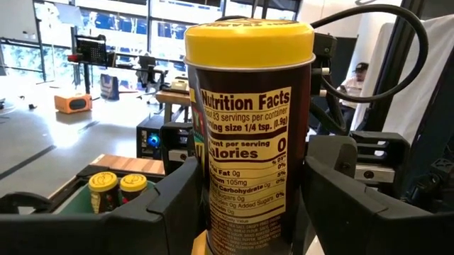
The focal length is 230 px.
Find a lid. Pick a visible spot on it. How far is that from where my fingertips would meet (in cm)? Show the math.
Where the fingertips would meet: pixel (250, 169), depth: about 11.0 cm
Lid: pixel (240, 43), depth: about 7.0 cm
Forward = object depth - fingertip depth = 7.0 - 11.0 = -4.0 cm
Right of the fingertips: about -0.7 cm
Down from the fingertips: about -4.5 cm
Distance = sqrt(forward^2 + right^2 + down^2) = sqrt((-4.0)^2 + (-0.7)^2 + (-4.5)^2) = 6.1 cm
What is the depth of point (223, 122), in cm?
8.2
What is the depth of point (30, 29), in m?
3.73
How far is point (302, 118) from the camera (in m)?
0.09
